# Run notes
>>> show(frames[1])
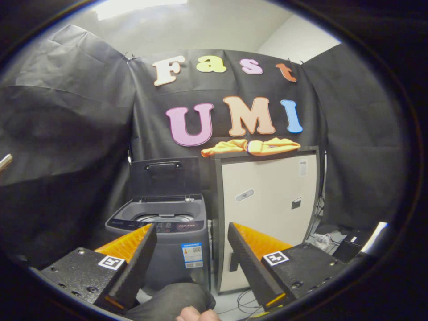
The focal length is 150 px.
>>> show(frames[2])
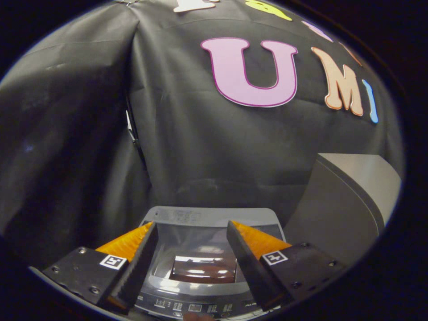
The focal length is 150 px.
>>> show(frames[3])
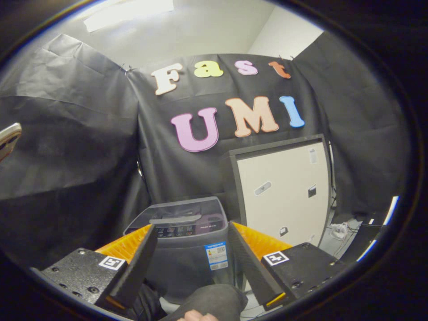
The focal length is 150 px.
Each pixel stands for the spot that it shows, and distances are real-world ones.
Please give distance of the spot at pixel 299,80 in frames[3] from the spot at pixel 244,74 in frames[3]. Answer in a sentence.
The spot at pixel 299,80 in frames[3] and the spot at pixel 244,74 in frames[3] are 550 mm apart.
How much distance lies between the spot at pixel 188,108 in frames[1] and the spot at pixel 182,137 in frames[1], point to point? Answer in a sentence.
The spot at pixel 188,108 in frames[1] and the spot at pixel 182,137 in frames[1] sit about 227 mm from each other.
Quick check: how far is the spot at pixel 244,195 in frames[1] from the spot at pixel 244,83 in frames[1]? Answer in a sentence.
The Euclidean distance from the spot at pixel 244,195 in frames[1] to the spot at pixel 244,83 in frames[1] measures 946 mm.
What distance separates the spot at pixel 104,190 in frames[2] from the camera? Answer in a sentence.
The scene depth at the spot at pixel 104,190 in frames[2] is 303 mm.
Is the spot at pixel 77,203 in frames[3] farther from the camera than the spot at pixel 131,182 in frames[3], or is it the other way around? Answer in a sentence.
Of the spot at pixel 77,203 in frames[3] and the spot at pixel 131,182 in frames[3], the camera is farther from the spot at pixel 131,182 in frames[3].
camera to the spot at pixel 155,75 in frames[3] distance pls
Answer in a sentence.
The spot at pixel 155,75 in frames[3] has a depth from the camera of 753 mm.
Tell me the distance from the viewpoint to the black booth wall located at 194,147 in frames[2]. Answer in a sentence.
Relative to the camera, the black booth wall located at 194,147 in frames[2] sits at a depth of 309 mm.
